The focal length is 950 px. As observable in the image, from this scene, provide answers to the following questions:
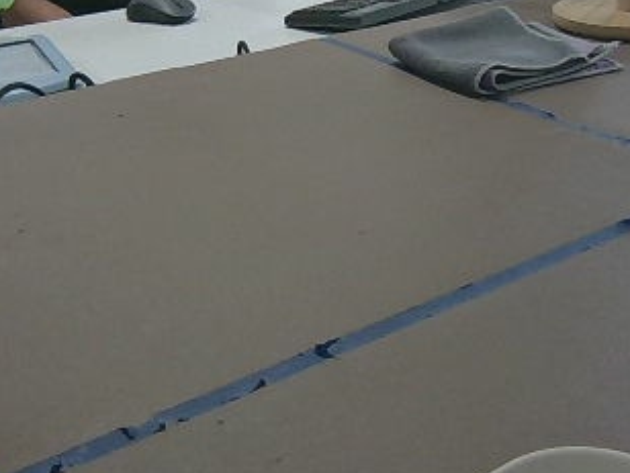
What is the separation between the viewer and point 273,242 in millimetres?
457

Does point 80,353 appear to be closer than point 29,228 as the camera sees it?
Yes

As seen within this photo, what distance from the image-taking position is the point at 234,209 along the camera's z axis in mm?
494

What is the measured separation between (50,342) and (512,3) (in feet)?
2.144

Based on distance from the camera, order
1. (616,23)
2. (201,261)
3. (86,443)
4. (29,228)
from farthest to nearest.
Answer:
(616,23) > (29,228) > (201,261) > (86,443)

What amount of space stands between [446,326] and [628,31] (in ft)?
1.532

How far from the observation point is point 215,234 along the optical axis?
46.7cm

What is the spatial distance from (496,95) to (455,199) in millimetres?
180

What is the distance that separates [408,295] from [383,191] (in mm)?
115

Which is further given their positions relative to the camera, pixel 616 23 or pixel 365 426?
pixel 616 23

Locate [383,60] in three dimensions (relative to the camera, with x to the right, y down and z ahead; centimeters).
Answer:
(5.4, -13.8, 73.7)

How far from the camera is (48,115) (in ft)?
2.132

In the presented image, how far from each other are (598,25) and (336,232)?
0.406 meters

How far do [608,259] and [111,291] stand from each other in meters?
0.222

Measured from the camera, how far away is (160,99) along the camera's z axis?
673 millimetres

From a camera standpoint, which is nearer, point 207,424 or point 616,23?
point 207,424

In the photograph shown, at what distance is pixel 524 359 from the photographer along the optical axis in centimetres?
35.7

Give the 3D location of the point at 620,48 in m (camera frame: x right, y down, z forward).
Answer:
(0.243, -0.150, 0.746)

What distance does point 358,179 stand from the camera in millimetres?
524

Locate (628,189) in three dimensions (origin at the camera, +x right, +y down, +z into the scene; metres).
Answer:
(0.164, -0.025, 0.493)

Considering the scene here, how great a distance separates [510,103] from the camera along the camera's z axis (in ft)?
2.068

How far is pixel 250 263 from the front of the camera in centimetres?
43.9

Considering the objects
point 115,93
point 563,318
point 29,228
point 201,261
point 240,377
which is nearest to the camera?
point 240,377
